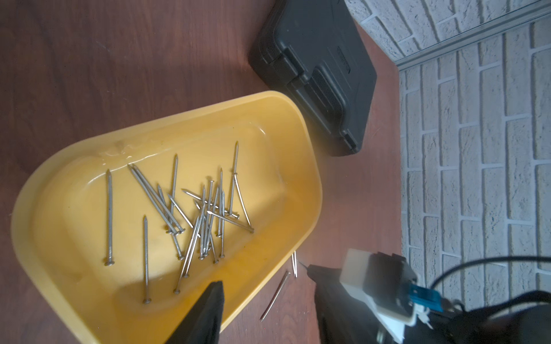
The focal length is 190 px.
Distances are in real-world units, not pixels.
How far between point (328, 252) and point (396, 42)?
0.649 metres

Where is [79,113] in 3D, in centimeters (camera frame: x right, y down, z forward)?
(-15.7, -5.0, 15.7)

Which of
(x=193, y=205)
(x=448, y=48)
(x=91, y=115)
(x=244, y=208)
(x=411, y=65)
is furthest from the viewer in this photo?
(x=411, y=65)

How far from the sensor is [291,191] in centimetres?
29.0

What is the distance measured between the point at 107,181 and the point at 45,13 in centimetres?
12.6

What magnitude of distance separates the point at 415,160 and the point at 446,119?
0.470 ft

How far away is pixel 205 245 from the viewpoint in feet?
0.710

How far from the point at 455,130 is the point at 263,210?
69.6cm

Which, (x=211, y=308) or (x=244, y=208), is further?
(x=244, y=208)

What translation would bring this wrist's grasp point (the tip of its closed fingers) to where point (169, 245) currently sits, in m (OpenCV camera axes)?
(-0.103, 0.014, 0.101)

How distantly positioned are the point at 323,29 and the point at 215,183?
9.67 inches

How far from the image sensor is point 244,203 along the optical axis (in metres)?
0.254

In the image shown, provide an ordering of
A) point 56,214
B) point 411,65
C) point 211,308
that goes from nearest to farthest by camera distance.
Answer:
point 211,308 → point 56,214 → point 411,65

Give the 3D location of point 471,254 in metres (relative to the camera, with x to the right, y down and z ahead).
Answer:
(0.601, 0.214, 0.574)

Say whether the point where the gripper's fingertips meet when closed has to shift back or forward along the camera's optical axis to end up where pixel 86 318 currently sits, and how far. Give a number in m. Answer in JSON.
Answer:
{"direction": "forward", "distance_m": 0.023}

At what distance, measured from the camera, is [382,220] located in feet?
1.856

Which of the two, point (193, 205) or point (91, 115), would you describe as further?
point (193, 205)

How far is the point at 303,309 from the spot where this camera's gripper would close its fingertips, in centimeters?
29.2

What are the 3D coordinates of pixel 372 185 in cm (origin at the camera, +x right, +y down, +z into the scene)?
(27.8, 2.0, 52.5)

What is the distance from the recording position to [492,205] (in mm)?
543

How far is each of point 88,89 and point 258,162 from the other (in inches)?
7.09

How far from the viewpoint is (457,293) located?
1.970ft

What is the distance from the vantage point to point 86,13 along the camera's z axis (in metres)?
0.162

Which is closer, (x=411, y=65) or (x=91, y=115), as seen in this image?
(x=91, y=115)

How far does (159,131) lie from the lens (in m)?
0.144

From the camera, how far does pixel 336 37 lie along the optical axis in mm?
287

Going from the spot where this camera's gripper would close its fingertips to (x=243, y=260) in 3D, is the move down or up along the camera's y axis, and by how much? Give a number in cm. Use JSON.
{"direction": "down", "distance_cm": 3.9}
